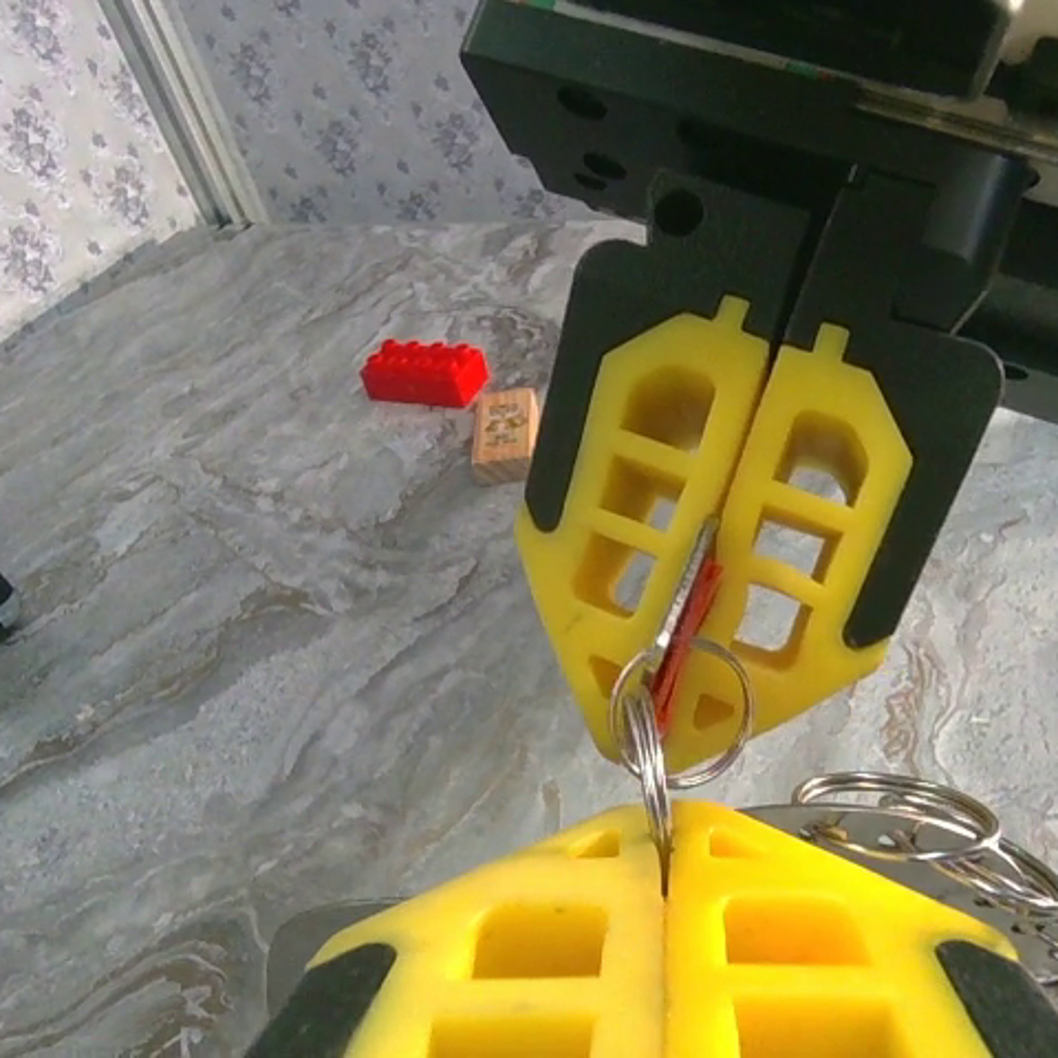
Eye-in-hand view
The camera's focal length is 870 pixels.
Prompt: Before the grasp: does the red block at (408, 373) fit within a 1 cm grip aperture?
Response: No.

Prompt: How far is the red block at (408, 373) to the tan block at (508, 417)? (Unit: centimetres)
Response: 7.8

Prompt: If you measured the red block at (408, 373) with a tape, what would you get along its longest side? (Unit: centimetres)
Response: 6.9

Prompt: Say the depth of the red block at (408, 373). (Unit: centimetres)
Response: 47.8

